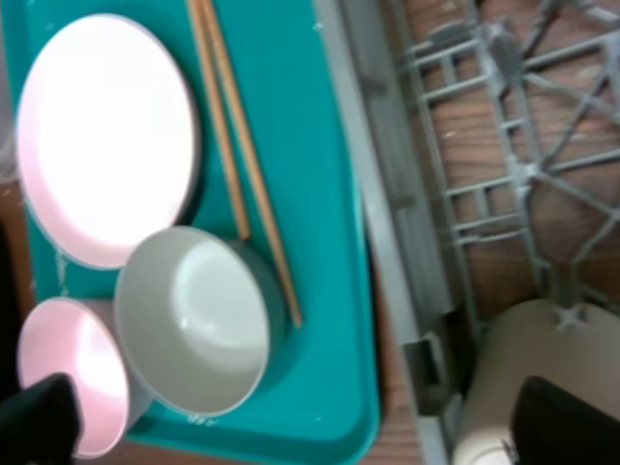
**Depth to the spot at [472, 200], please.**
Maybe 27.1 cm.

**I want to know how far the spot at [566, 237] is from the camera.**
25.7 cm or so.

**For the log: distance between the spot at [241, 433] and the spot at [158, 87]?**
Around 25.5 cm.

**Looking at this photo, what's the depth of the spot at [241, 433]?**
Close to 36.2 cm.

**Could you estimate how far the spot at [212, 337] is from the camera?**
That's 35.9 cm.

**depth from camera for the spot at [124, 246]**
Its depth is about 38.0 cm.

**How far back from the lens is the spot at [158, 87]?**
Somewhere near 35.1 cm.

